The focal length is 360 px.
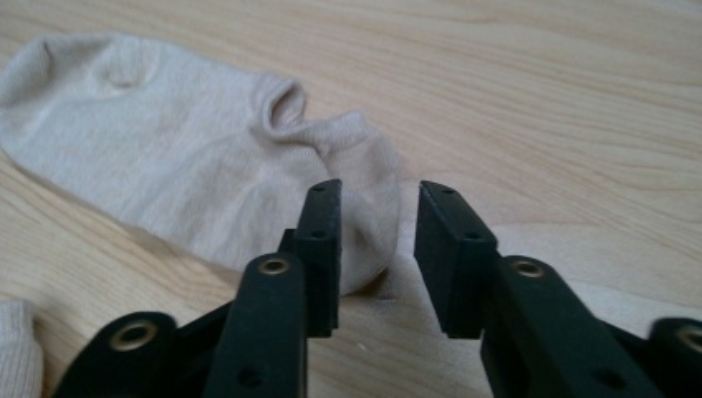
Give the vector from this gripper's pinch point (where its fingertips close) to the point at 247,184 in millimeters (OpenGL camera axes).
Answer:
(-42, 11, -2)

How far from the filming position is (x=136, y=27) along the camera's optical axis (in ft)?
0.60

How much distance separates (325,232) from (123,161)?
9.5cm

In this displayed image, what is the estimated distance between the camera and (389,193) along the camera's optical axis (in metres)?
0.12

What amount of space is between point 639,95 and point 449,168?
0.10m

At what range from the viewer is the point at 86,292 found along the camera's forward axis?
4.68 inches

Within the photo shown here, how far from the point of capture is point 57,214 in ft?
0.44

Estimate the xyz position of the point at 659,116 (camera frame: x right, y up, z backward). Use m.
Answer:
(0.129, 0.034, -0.149)

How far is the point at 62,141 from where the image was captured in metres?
0.14

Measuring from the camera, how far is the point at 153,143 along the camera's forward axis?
129mm

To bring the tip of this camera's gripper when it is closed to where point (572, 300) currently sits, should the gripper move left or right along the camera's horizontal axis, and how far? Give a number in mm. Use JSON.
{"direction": "right", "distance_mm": 29}

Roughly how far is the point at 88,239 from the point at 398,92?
13.3 cm

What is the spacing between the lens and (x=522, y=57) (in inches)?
6.55

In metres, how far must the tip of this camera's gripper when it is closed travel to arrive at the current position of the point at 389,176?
0.02

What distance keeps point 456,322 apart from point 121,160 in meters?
0.12

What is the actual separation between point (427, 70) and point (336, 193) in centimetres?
10.2

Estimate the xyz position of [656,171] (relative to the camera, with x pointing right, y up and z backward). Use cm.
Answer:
(11.7, 1.0, -13.6)

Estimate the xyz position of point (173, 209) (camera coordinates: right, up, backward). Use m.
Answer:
(-0.052, -0.003, -0.106)

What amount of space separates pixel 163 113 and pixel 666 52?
0.22 m

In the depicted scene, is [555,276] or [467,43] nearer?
[555,276]

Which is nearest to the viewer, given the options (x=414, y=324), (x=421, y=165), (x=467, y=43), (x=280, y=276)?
(x=280, y=276)

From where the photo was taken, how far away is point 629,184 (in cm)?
13.4

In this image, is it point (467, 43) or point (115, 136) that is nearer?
point (115, 136)

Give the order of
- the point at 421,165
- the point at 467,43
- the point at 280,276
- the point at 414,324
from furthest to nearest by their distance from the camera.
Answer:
1. the point at 467,43
2. the point at 421,165
3. the point at 414,324
4. the point at 280,276

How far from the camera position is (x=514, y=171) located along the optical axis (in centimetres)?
13.7

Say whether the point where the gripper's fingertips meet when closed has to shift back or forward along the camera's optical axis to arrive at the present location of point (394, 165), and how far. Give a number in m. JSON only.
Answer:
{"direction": "forward", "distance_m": 0.019}
